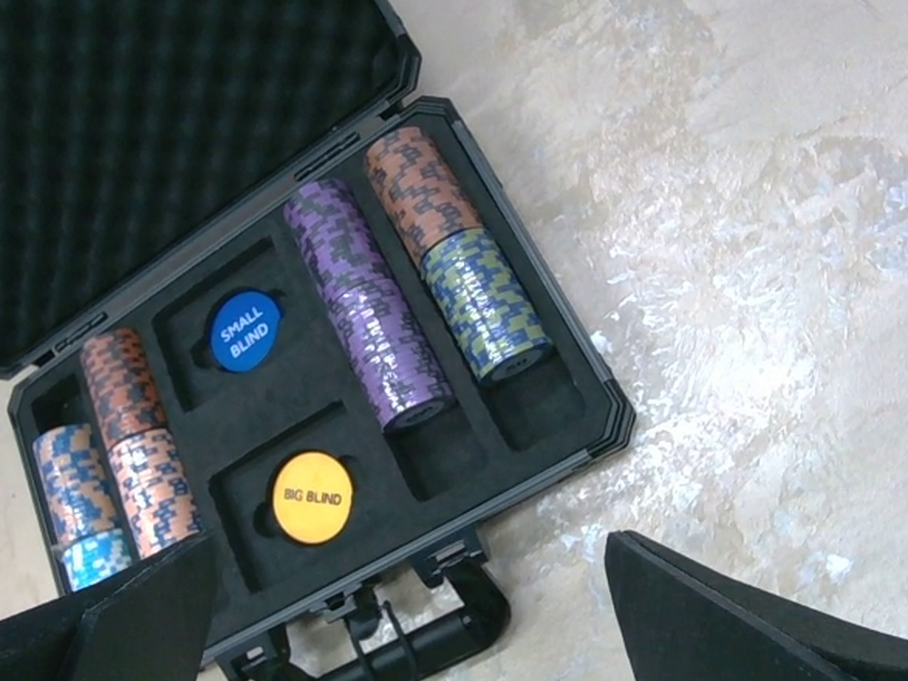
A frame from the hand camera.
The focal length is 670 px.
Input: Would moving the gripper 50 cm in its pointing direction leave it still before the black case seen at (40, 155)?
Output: No.
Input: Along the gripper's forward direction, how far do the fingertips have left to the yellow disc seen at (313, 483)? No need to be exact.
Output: Approximately 15 cm.
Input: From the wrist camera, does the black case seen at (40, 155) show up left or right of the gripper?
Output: Left.
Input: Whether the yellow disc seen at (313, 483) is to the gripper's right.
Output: No.
